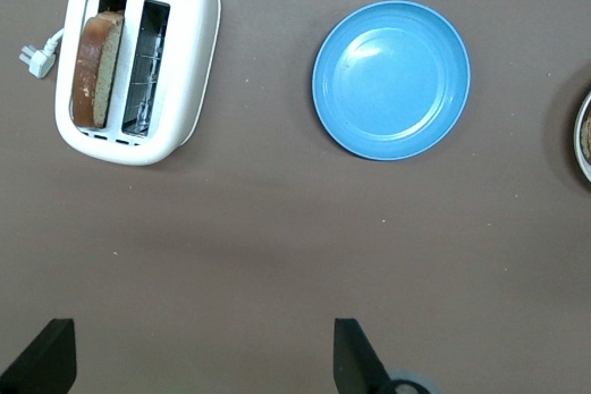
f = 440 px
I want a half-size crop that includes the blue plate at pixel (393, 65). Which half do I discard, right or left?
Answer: left
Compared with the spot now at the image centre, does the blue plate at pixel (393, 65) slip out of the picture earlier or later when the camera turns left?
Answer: earlier
